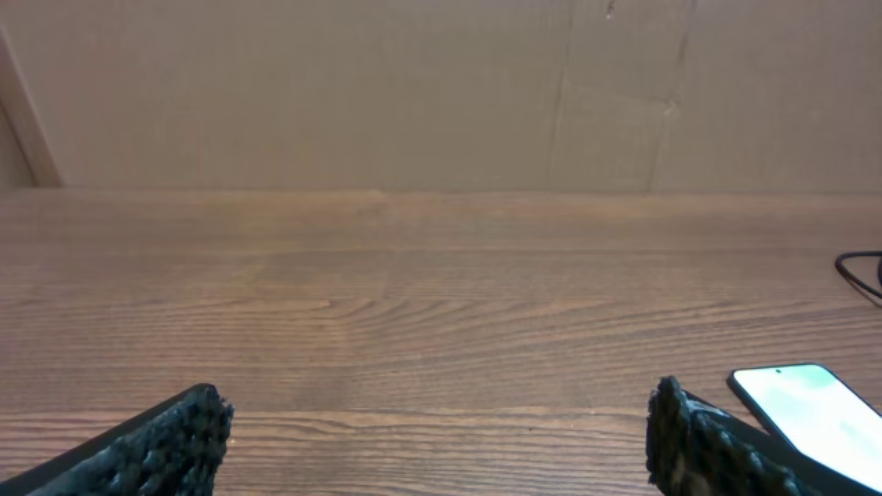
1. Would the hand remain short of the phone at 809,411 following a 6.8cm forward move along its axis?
yes
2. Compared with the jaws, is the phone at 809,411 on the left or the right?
It's right for the phone at 809,411.
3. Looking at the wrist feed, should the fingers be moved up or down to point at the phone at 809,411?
Direction: down.
